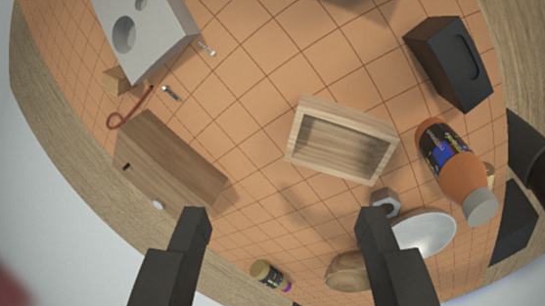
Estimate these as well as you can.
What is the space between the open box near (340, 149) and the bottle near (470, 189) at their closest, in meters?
0.034

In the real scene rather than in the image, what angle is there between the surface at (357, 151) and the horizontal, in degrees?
0

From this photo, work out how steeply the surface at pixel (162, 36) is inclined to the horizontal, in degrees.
0

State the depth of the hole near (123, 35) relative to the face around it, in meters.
0.023

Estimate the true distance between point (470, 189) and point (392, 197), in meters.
0.126

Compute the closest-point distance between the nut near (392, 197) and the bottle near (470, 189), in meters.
0.065

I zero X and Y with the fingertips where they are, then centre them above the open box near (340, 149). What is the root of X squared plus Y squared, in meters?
0.040

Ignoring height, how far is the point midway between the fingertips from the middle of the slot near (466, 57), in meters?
0.172

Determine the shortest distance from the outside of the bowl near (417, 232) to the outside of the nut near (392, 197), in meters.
0.007

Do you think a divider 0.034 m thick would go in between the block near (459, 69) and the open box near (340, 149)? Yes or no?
yes

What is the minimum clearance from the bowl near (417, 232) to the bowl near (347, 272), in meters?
0.014

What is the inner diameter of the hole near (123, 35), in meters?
0.047

